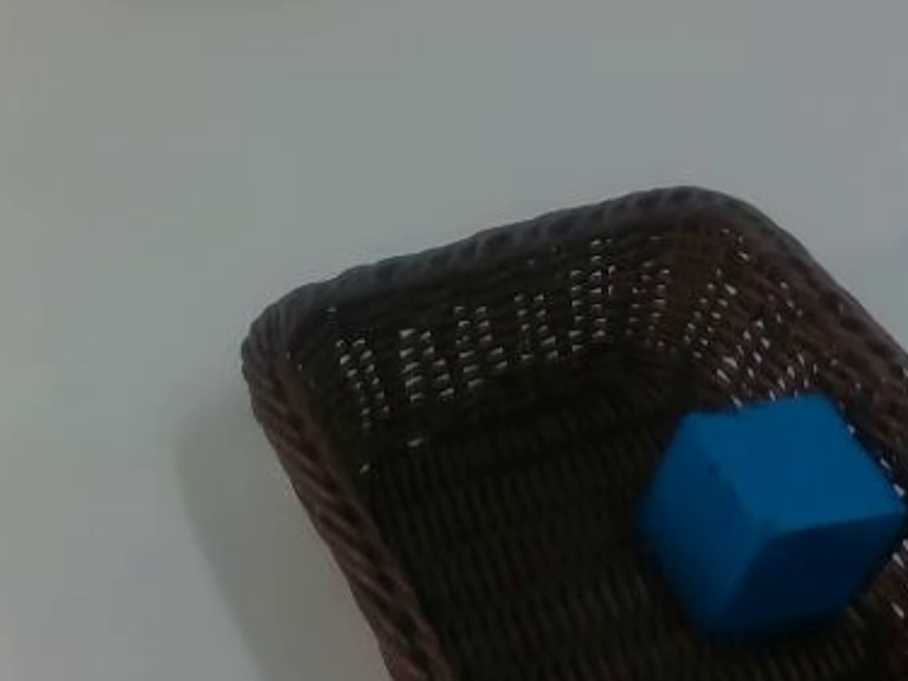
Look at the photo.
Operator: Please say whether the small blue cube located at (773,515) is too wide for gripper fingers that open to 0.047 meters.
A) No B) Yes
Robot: B)
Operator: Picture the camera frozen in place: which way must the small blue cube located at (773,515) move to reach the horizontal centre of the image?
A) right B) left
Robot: B)
